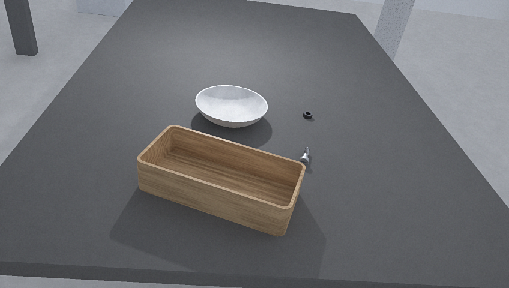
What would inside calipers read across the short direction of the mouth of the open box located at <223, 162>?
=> around 115 mm
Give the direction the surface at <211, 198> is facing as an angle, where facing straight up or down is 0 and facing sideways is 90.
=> around 90 deg
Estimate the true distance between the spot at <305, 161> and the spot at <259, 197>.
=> around 141 mm
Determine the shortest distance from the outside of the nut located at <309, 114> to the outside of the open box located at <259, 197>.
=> around 254 mm
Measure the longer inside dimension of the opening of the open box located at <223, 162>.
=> around 251 mm
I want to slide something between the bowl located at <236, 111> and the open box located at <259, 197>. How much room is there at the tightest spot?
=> around 89 mm
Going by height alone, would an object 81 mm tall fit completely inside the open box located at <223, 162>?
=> no
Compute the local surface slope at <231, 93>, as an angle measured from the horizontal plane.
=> around 53 deg
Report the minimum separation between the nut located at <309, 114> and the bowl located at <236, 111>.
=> around 102 mm
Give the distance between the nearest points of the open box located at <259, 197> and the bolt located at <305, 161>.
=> around 73 mm
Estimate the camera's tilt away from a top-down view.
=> around 55 deg
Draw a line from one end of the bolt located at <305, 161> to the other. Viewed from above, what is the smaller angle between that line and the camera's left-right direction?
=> around 75 deg
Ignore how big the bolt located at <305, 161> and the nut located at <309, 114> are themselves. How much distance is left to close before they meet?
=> around 136 mm
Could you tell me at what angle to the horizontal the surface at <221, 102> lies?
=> around 31 deg
